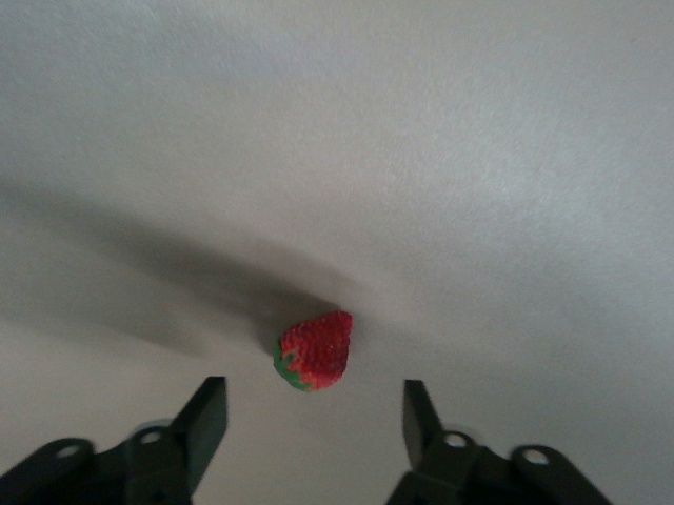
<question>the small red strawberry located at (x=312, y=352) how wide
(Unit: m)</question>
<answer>Approx. 0.03 m</answer>
